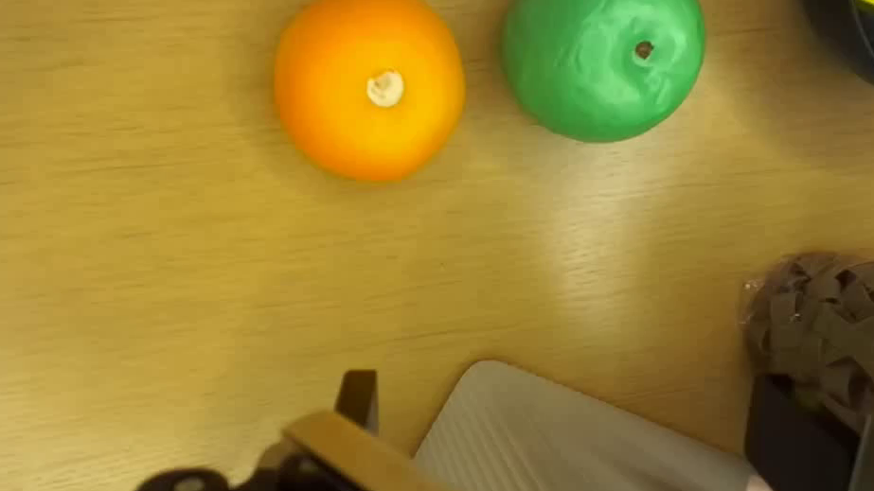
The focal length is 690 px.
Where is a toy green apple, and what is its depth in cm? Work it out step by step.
Position in the image: (602, 25)
Opposite edges: (502, 47), (704, 47)
Size in pixels = 704 - 502 = 202 px
Real size ≈ 7.9 cm
Depth = focal length × real size / size in pixels = 690 × 7.9 / 202 = 27.0 cm
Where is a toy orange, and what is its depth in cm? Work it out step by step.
Position in the image: (370, 78)
Opposite edges: (299, 13), (437, 150)
Size in pixels = √((437 - 299)² + (150 - 13)²) = 194 px
Real size ≈ 7.4 cm
Depth = focal length × real size / size in pixels = 690 × 7.4 / 194 = 26.3 cm
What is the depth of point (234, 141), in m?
0.314
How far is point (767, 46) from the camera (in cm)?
34.8
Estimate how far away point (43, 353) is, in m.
0.333
